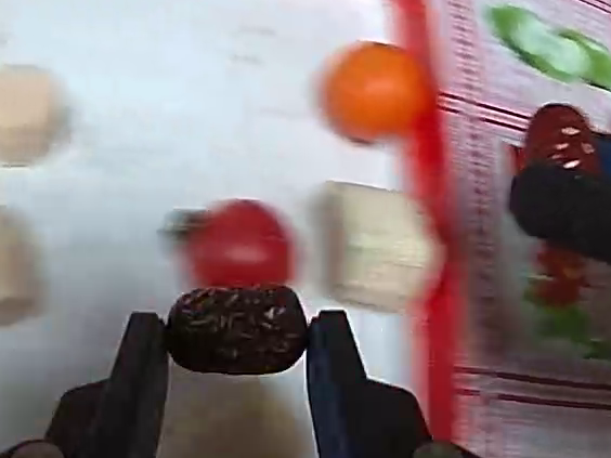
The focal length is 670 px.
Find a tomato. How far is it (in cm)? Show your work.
Location: (233, 246)
Edges: (183, 247), (289, 240)
Apparent size = √((289 - 183)² + (247 - 240)²) = 106 px
Real size ≈ 2.9 cm
Distance from the camera = focal length × real size / apparent size = 670 × 2.9 / 106 = 18.3 cm
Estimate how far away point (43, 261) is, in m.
0.191
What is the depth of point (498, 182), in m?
0.256
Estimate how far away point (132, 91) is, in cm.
23.5
